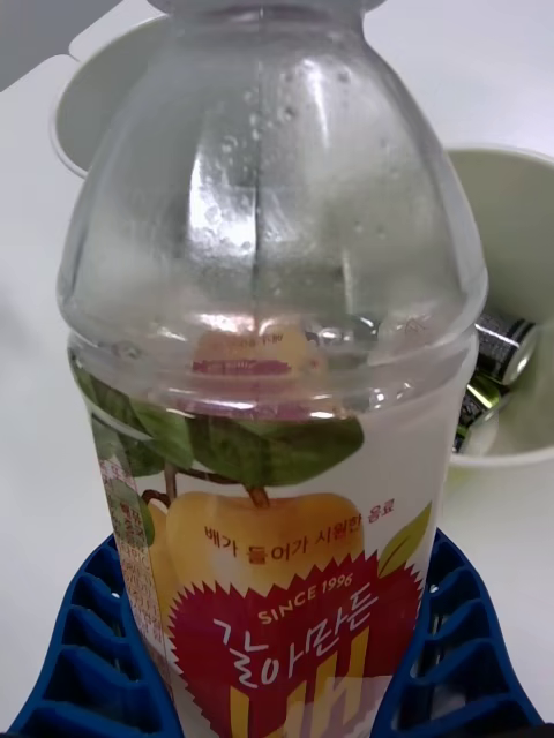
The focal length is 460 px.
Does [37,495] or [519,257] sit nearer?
[519,257]

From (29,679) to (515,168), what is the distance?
0.560 meters

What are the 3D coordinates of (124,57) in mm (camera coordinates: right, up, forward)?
(-137, 291, 413)

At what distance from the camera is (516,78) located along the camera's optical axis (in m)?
0.596

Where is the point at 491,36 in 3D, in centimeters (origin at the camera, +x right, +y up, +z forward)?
(31.2, 48.0, 63.9)

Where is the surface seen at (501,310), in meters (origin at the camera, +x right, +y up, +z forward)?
(0.186, 0.050, 0.365)

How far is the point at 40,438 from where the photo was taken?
1.646ft

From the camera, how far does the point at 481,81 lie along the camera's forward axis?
23.60 inches

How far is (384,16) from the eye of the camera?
683mm

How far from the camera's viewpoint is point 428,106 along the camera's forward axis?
1.934 feet

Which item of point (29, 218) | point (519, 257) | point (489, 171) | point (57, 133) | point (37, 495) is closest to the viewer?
point (489, 171)

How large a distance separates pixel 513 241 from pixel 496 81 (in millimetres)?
421

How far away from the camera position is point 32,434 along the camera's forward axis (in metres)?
0.505

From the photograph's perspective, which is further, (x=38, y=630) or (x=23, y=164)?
(x=23, y=164)

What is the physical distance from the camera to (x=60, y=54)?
865mm

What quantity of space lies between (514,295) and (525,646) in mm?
284

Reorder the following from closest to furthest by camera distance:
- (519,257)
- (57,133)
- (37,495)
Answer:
1. (519,257)
2. (57,133)
3. (37,495)

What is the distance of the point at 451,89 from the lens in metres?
0.598

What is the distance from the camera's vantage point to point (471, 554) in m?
0.396

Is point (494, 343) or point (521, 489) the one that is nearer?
point (494, 343)

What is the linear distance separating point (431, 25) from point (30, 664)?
3.056 feet

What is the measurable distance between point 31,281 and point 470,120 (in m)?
0.609

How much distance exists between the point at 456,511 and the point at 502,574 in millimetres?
62
